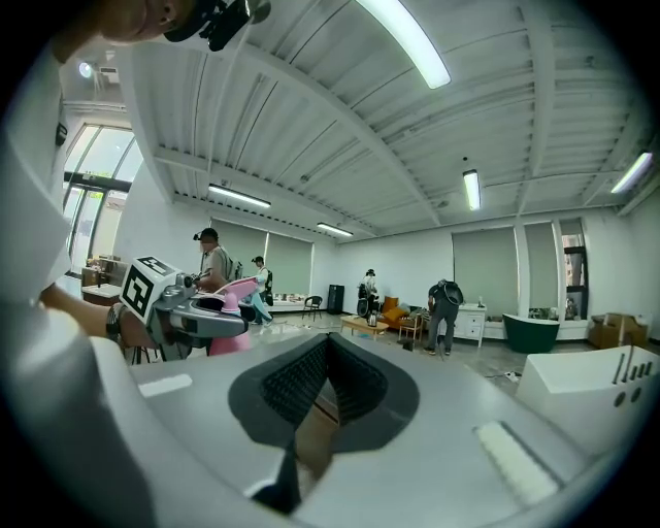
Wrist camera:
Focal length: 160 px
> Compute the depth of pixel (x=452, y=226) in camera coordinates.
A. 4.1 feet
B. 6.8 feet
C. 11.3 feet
C.
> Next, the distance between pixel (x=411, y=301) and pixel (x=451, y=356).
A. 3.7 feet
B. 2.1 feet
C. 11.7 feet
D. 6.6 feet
D.
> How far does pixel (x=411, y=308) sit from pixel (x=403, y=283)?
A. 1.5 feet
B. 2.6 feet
B.
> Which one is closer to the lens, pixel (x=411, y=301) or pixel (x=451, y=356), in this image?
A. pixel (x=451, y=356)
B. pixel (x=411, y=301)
A.
